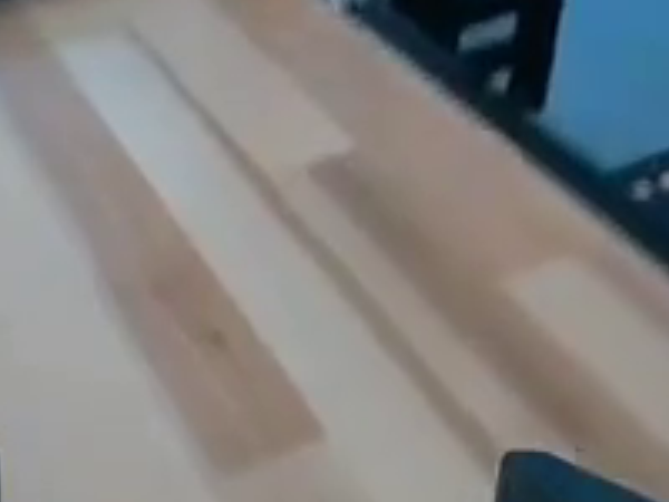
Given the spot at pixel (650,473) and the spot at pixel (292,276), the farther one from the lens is the spot at pixel (292,276).
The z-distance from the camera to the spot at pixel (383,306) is 0.39 metres.
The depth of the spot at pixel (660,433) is 0.35 metres.
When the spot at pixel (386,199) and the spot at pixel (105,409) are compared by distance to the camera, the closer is the spot at pixel (105,409).
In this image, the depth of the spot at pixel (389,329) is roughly 0.38 metres.
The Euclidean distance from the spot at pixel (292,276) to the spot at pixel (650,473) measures 0.14 metres.
